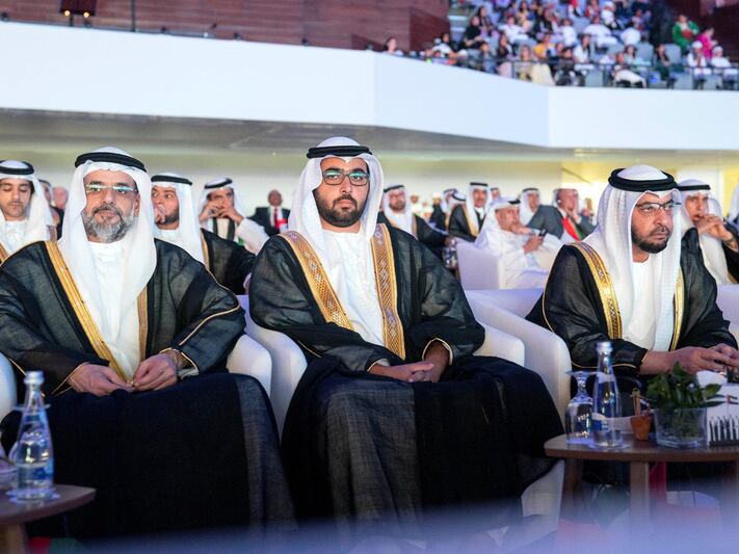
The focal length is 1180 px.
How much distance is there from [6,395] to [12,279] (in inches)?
22.5

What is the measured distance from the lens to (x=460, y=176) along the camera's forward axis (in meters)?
20.1

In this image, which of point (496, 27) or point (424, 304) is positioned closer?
point (424, 304)

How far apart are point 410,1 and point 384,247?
13.4m

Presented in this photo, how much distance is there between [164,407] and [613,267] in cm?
203

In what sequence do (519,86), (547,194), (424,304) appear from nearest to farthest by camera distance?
(424,304) → (519,86) → (547,194)

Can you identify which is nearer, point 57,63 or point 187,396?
point 187,396

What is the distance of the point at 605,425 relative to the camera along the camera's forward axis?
3.32 m

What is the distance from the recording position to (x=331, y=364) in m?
4.11

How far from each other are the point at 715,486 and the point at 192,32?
1005 cm

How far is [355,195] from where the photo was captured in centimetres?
471

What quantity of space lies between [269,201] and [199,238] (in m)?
10.4

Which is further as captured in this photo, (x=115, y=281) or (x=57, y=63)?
(x=57, y=63)

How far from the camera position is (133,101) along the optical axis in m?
12.5

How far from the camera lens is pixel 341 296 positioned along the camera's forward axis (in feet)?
15.2

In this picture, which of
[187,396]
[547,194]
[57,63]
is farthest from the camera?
[547,194]

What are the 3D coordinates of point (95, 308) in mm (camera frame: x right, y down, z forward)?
(-995, 113, 4274)

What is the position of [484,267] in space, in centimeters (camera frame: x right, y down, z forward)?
(88, -7, 896)

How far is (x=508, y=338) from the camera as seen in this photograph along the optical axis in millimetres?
4427

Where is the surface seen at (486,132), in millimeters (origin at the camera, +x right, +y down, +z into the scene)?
(1561, -1920, 15677)

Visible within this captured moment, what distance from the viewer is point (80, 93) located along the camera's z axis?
12.2 meters

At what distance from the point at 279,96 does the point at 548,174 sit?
8.58 m

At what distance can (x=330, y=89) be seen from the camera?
1358 cm
